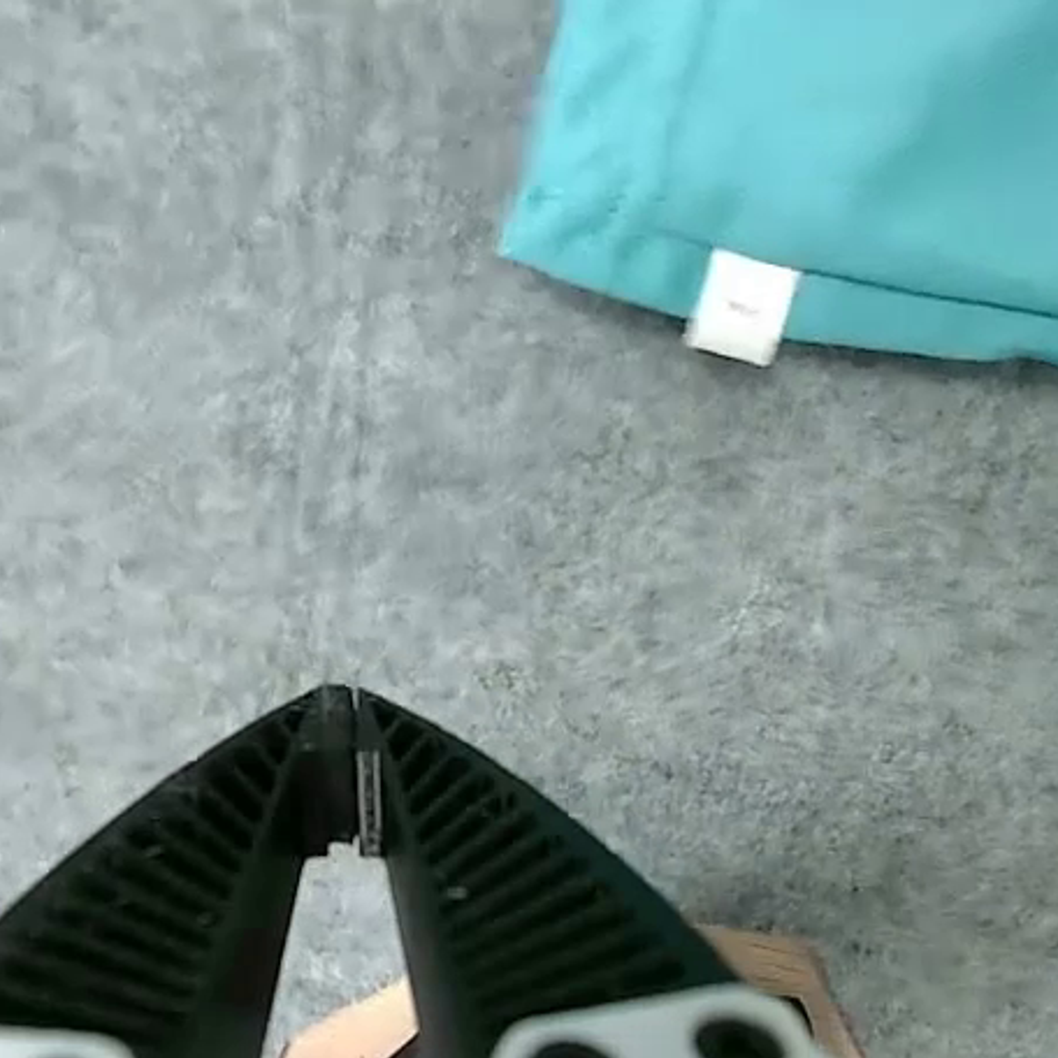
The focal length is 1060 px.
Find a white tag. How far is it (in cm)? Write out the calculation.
Location: (741, 309)
Edge pixels: (726, 356), (756, 261)
Apparent span = sqrt((756 - 726)^2 + (356 - 261)^2) = 100 px
True span: about 1.6 cm
Distance = focal length * true span / apparent span = 1060 * 1.6 / 100 = 17.0 cm
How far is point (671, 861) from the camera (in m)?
0.227
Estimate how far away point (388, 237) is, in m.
0.186
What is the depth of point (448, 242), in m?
0.186
